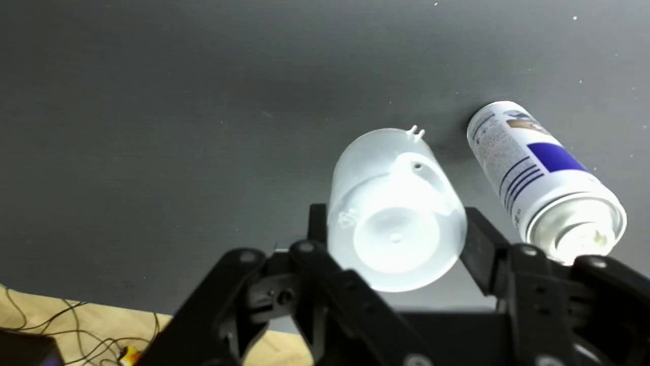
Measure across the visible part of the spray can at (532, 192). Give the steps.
True span ≈ 6.1 cm
Opposite edges: (510, 216), (570, 154)
Span in the image = √((570 − 510)² + (216 − 154)²) = 86 px
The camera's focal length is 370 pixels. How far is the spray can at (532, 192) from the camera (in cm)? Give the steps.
Distance from the camera = focal length × true span ÷ span in the image = 370 × 6.1 ÷ 86 = 26.2 cm
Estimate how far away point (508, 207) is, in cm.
27.9
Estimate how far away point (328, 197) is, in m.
0.452
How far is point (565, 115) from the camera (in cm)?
37.4
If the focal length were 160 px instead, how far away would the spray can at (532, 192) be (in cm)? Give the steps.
Distance from the camera = focal length × true span ÷ span in the image = 160 × 6.1 ÷ 86 = 11.3 cm
